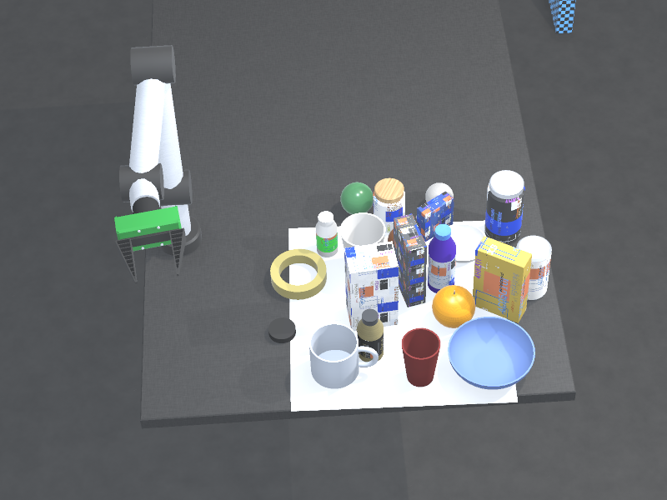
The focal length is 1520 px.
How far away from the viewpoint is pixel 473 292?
2887 millimetres

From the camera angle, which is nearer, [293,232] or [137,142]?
[137,142]

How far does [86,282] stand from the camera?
4072 mm

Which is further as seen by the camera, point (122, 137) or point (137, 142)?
point (122, 137)

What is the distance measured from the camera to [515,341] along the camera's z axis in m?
2.838

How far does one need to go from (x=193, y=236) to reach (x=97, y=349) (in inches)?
39.96

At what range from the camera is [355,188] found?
9.960 ft

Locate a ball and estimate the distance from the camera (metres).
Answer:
(357, 198), 3.030 metres

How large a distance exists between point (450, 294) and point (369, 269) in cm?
18.1

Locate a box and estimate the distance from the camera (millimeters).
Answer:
[372, 282], 2785 millimeters

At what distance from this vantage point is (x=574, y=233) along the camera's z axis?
4131mm

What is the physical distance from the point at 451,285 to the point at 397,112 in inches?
21.46

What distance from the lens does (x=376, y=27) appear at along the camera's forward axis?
135.68 inches

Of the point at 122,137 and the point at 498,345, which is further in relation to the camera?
the point at 122,137

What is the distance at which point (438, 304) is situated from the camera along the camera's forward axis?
2844 mm

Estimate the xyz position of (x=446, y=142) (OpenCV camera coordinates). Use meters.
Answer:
(0.238, -0.228, 3.205)

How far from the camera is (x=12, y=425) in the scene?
12.399ft

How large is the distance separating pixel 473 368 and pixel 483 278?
0.557ft

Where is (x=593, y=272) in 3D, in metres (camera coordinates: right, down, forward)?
(0.691, 0.061, 4.040)
